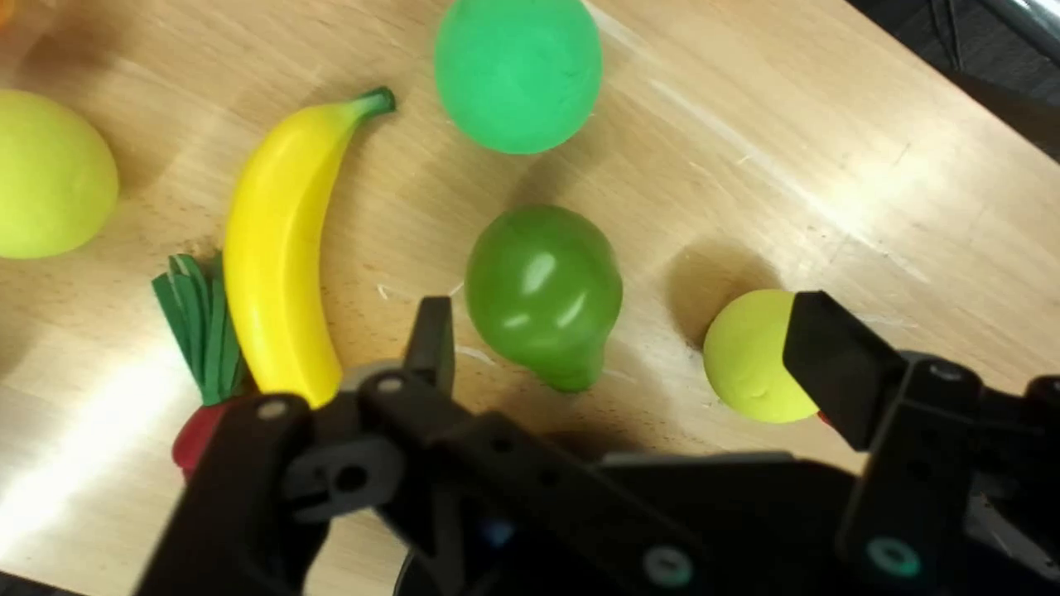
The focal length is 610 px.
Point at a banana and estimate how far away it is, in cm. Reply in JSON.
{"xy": [281, 249], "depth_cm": 23.7}
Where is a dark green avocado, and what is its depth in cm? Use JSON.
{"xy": [543, 285], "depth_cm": 22.3}
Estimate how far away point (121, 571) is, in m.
0.340
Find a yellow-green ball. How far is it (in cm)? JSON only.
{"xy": [50, 175], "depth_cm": 20.3}
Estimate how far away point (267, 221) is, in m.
0.230
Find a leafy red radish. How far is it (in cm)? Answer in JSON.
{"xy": [208, 323], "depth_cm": 26.6}
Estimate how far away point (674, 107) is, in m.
0.263
